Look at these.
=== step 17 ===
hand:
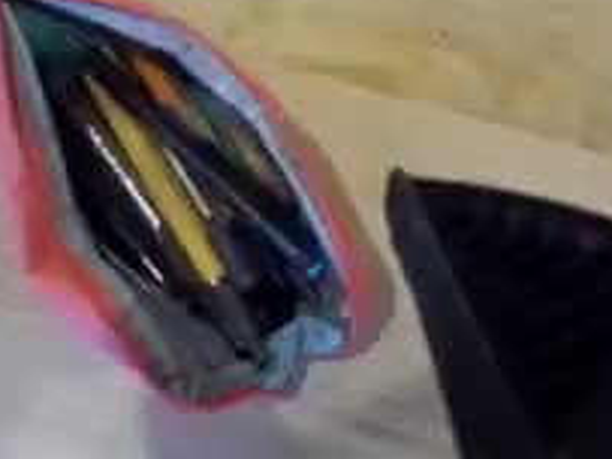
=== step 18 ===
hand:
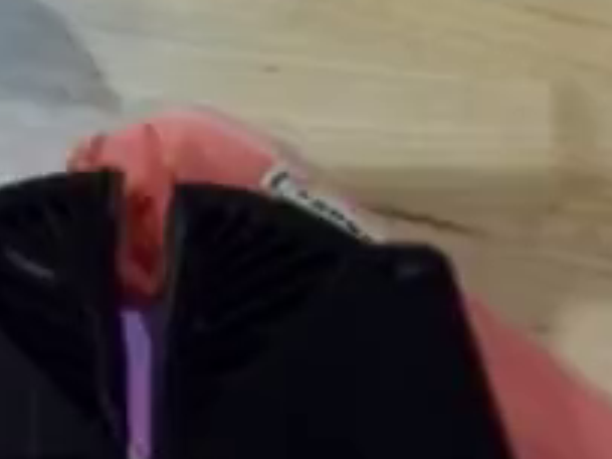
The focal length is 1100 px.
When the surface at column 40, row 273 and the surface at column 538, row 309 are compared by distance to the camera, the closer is the surface at column 40, row 273.
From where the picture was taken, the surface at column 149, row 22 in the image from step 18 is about 13 inches away.
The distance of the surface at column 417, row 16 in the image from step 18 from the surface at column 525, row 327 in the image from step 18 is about 4 inches.
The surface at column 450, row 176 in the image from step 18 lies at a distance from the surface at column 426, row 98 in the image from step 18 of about 1 inch.
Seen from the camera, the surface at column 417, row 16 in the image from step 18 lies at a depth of 13 inches.
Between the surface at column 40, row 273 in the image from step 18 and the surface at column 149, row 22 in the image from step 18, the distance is 7 inches.
